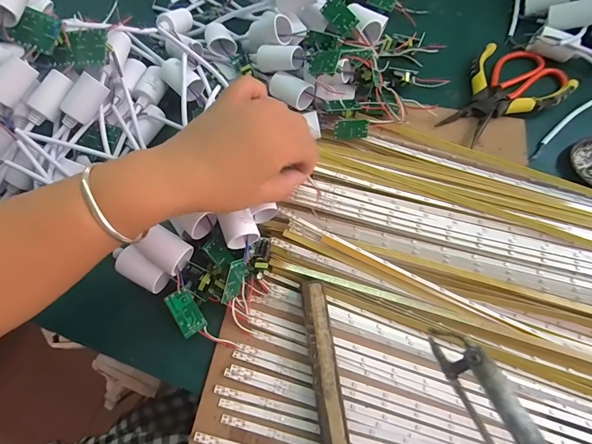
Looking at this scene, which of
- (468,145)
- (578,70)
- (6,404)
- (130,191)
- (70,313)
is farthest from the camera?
(6,404)

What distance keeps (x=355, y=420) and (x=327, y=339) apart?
0.064 meters

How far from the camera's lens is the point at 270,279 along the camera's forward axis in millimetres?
314

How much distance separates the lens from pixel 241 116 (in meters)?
0.242

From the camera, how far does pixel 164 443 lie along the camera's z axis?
0.327 metres

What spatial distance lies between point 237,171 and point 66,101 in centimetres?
21.1

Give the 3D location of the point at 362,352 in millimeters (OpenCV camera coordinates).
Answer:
(55, 109, 292)

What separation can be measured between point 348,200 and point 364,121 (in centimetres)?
10.0

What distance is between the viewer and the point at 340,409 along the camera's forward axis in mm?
261

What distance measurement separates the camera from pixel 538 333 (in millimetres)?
292

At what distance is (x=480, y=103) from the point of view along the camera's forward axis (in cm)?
39.1

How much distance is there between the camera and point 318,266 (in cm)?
30.9

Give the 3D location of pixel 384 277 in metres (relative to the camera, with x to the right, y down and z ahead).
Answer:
(0.074, 0.048, 0.299)

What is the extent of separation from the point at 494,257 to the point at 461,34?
30.4 centimetres

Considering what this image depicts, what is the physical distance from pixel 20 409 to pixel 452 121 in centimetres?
142.8

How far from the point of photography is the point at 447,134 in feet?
1.272

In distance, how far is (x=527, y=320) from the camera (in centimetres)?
30.2

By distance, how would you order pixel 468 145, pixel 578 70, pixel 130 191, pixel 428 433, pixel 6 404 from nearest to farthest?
pixel 130 191
pixel 428 433
pixel 468 145
pixel 578 70
pixel 6 404

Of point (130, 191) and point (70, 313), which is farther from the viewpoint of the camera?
point (70, 313)

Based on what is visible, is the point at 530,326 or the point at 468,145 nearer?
the point at 530,326

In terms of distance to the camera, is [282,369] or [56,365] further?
[56,365]

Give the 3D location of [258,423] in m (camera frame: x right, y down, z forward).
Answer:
(-0.030, 0.159, 0.268)

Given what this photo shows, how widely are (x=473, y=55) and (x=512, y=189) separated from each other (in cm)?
19.1
